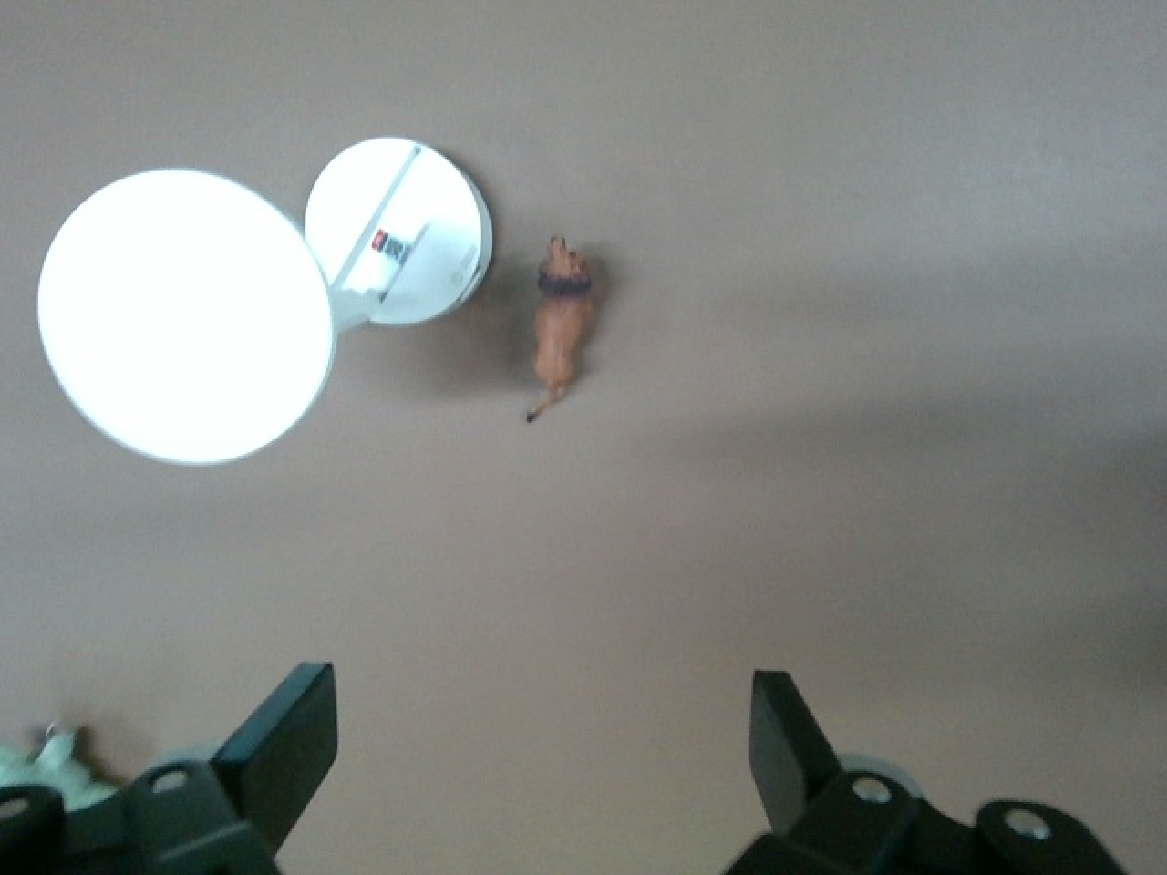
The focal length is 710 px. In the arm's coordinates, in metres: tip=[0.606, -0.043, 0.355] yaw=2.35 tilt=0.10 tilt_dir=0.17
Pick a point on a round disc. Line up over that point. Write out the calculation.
Round disc: pixel (188, 336)
Spot straight below the gripper: (602, 448)
Offset right in the picture ≈ -0.160 m
Offset up in the picture ≈ 0.088 m
Picture right, in the arm's axes = (cos(yaw), sin(yaw)) = (cos(2.35), sin(2.35)) = (-0.703, 0.711)
Picture up, in the arm's axes = (-sin(yaw), cos(yaw)) = (-0.711, -0.703)
Move = offset right × picture right + offset up × picture up = -0.160 × (-0.703, 0.711) + 0.088 × (-0.711, -0.703) = (0.050, -0.176) m
Goal = tip + move = (0.606, -0.043) + (0.050, -0.176) = (0.656, -0.219) m
Length of the move = √(0.050² + (-0.176)²) = 0.183 m
Lined up before moving (within 0.02 m)? 0.183 ≥ 0.02, so no
